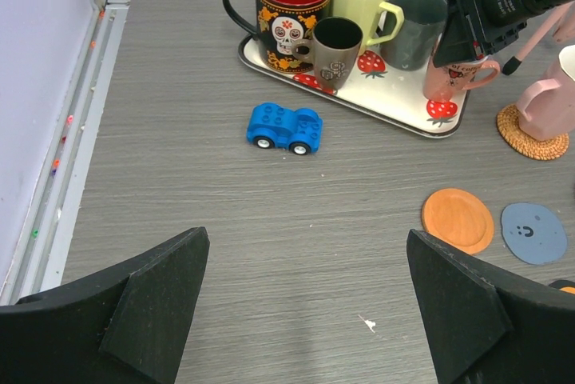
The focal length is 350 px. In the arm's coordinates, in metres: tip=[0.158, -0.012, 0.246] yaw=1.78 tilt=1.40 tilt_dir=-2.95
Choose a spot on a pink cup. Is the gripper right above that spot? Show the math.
Pink cup: pixel (553, 96)
Where the gripper would land: (290, 328)
Error right in the picture ≈ 0.319 m
Error up in the picture ≈ 0.259 m
Picture right, in the arm's axes = (cos(yaw), sin(yaw)) = (cos(1.78), sin(1.78)) = (-0.208, 0.978)
Picture up, in the arm's axes = (-sin(yaw), cos(yaw)) = (-0.978, -0.208)
Move = error right × picture right + error up × picture up = 0.319 × (-0.208, 0.978) + 0.259 × (-0.978, -0.208) = (-0.320, 0.258) m
New position = tip + move = (0.158, -0.012) + (-0.320, 0.258) = (-0.162, 0.246) m
Length of the move = √((-0.320)² + 0.258²) = 0.411 m
Lined up (within 0.02 m)? 0.411 ≥ 0.02, so no
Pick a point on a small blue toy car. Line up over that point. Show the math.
Small blue toy car: pixel (281, 128)
Where the gripper would land: (290, 328)
Error right in the picture ≈ -0.019 m
Error up in the picture ≈ 0.232 m
Picture right, in the arm's axes = (cos(yaw), sin(yaw)) = (cos(1.78), sin(1.78)) = (-0.208, 0.978)
Picture up, in the arm's axes = (-sin(yaw), cos(yaw)) = (-0.978, -0.208)
Move = error right × picture right + error up × picture up = -0.019 × (-0.208, 0.978) + 0.232 × (-0.978, -0.208) = (-0.223, -0.067) m
New position = tip + move = (0.158, -0.012) + (-0.223, -0.067) = (-0.065, -0.079) m
Length of the move = √((-0.223)² + (-0.067)²) = 0.233 m
Lined up to begin with (within 0.02 m)? 0.233 ≥ 0.02, so no
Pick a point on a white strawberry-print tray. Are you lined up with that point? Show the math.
White strawberry-print tray: pixel (379, 91)
Where the gripper would land: (290, 328)
Error right in the picture ≈ 0.126 m
Error up in the picture ≈ 0.340 m
Picture right, in the arm's axes = (cos(yaw), sin(yaw)) = (cos(1.78), sin(1.78)) = (-0.208, 0.978)
Picture up, in the arm's axes = (-sin(yaw), cos(yaw)) = (-0.978, -0.208)
Move = error right × picture right + error up × picture up = 0.126 × (-0.208, 0.978) + 0.340 × (-0.978, -0.208) = (-0.359, 0.053) m
New position = tip + move = (0.158, -0.012) + (-0.359, 0.053) = (-0.201, 0.041) m
Length of the move = √((-0.359)² + 0.053²) = 0.363 m
Lined up (within 0.02 m)? 0.363 ≥ 0.02, so no
